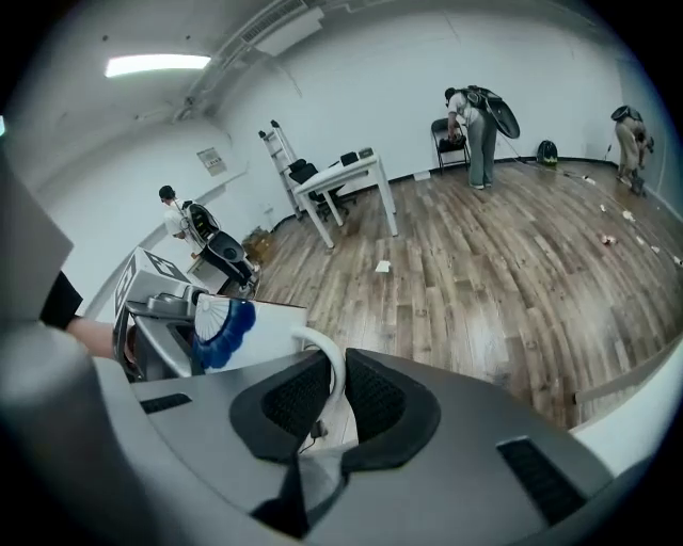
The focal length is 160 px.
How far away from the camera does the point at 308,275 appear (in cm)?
171.7

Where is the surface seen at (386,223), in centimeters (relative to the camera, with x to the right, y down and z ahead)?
(55.7, -54.5, 179.4)

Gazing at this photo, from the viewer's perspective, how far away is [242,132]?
7.900 feet

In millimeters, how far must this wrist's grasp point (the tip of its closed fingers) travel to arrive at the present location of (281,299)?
1659

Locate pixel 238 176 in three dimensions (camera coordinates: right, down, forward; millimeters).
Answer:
(-2111, -1972, 2782)

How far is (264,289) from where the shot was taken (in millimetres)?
1939

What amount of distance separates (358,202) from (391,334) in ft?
7.646

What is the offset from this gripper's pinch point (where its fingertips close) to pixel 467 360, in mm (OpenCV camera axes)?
(643, 397, 500)

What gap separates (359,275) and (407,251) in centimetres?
47.4

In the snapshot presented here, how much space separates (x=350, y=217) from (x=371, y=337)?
1850 millimetres

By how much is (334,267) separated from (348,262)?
152mm

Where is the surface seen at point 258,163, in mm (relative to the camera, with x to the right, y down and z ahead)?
(-1711, -2276, 2862)

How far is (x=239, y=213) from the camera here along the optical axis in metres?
2.844

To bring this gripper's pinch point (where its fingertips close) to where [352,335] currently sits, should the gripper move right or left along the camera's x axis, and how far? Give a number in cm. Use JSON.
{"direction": "right", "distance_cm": 9.6}

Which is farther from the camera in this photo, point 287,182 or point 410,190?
point 287,182

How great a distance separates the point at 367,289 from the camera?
4.035 ft

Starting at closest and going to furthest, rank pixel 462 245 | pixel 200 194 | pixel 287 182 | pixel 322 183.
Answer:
pixel 462 245
pixel 322 183
pixel 200 194
pixel 287 182

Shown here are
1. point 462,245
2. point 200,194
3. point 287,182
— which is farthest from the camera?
point 287,182

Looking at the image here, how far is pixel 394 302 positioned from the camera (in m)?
1.044

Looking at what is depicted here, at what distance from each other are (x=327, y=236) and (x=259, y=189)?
2.607 metres

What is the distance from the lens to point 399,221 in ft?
5.610

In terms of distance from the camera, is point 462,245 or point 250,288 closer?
point 462,245

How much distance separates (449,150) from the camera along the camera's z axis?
191.4 cm

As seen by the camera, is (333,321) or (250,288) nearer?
(333,321)

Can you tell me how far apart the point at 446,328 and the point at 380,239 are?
1.085 metres

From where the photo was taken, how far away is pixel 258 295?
1896 mm

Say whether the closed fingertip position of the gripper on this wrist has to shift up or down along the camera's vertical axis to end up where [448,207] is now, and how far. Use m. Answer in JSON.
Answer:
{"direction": "up", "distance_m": 0.744}
